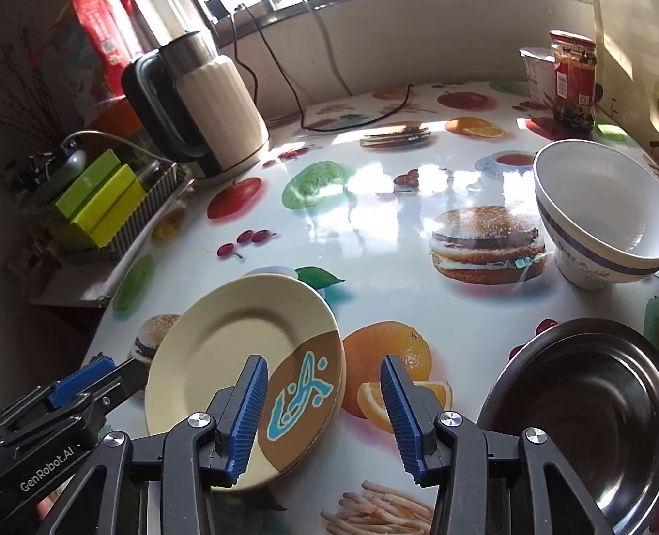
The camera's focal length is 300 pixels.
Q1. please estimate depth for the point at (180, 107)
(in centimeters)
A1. 32.3 centimeters

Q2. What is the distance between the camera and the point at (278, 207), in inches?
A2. 12.5 inches

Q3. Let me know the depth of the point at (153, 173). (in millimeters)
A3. 487 millimeters

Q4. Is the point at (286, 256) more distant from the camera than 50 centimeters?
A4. no

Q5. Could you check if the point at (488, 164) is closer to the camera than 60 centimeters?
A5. yes

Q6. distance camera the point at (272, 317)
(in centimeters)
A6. 19.1 centimeters

